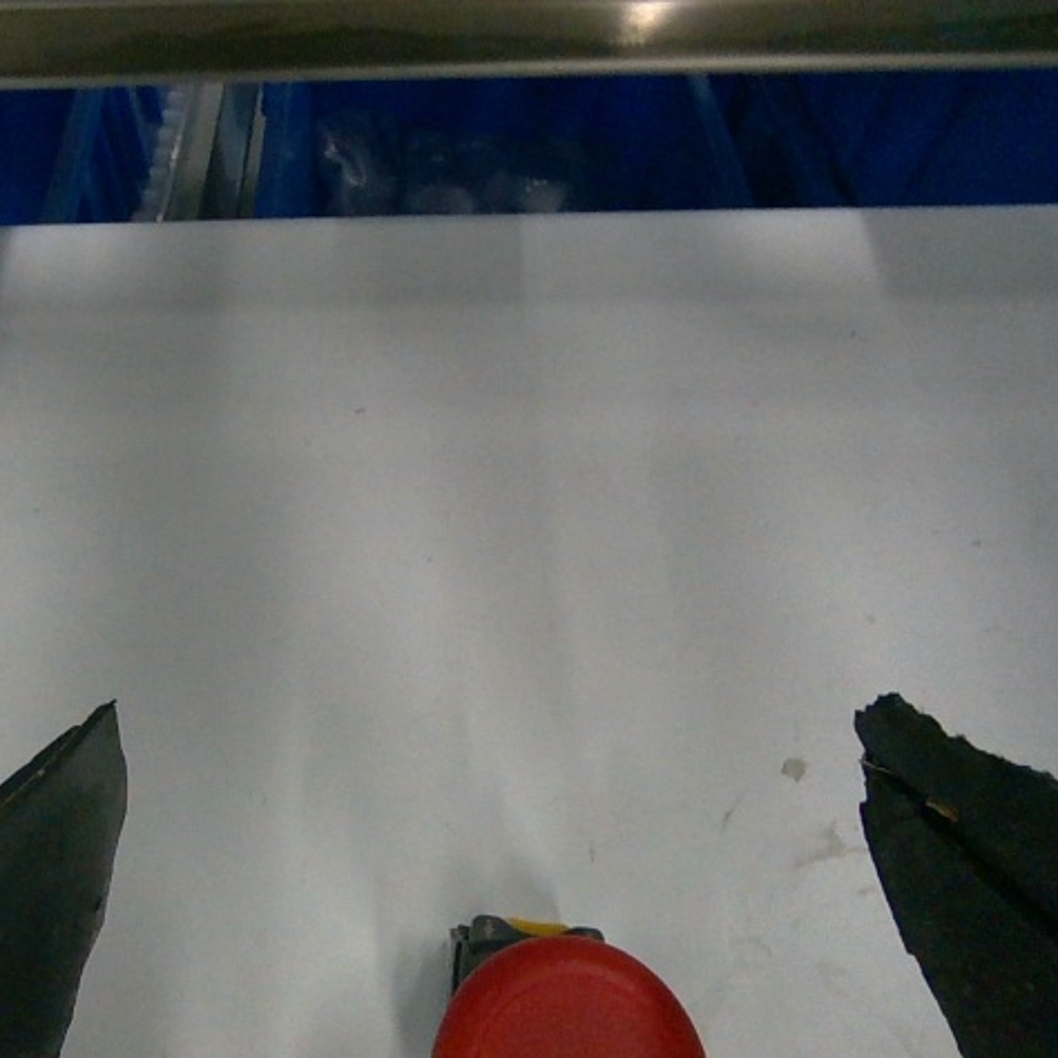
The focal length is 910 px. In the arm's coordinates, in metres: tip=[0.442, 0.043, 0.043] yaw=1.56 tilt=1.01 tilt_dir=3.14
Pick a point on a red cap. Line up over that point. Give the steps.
Red cap: at (570, 1012)
Going straight down, the gripper lands at: (463, 889)
Gap right in the picture ≈ 0.011 m
Gap up in the picture ≈ -0.025 m
Picture right, in the arm's axes = (cos(yaw), sin(yaw)) = (cos(1.56), sin(1.56)) = (0.011, 1.000)
Picture up, in the arm's axes = (-sin(yaw), cos(yaw)) = (-1.000, 0.011)
Move = gap right * picture right + gap up * picture up = 0.011 * (0.011, 1.000) + (-0.025) * (-1.000, 0.011) = (0.025, 0.011) m
Goal = tip + move = (0.442, 0.043) + (0.025, 0.011) = (0.467, 0.054) m
Length of the move = sqrt(0.025^2 + 0.011^2) = 0.027 m
Lined up to begin with (within 0.02 m)? 0.027 >= 0.02, so no
